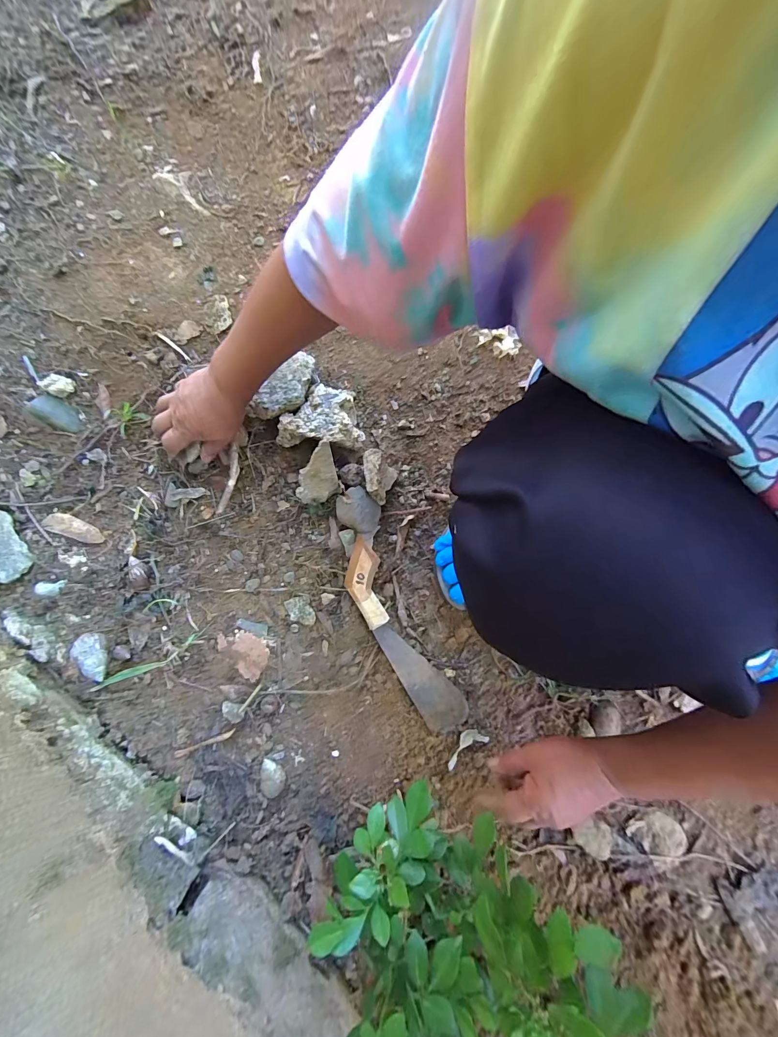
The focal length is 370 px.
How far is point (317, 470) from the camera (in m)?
0.49
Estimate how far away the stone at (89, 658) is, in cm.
46.0
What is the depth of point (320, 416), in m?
0.48
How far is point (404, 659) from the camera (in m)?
0.49
